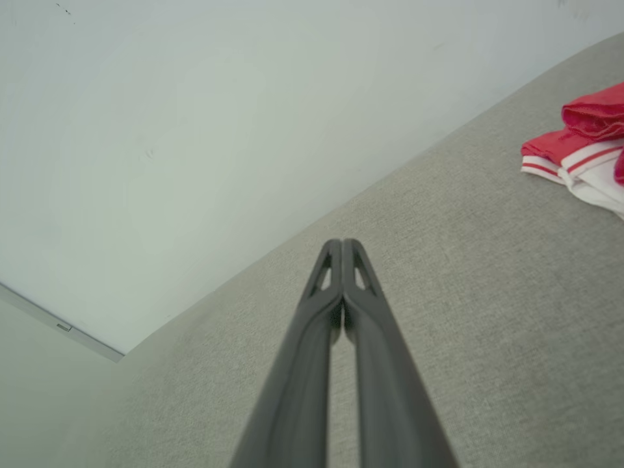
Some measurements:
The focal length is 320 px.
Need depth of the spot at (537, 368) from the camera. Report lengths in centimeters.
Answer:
About 15 cm
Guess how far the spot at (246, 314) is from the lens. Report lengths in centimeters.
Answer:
About 41 cm
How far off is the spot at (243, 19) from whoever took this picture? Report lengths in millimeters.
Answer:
About 516 mm
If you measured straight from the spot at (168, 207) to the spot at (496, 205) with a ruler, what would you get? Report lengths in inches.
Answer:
About 27 in
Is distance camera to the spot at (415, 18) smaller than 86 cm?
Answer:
Yes
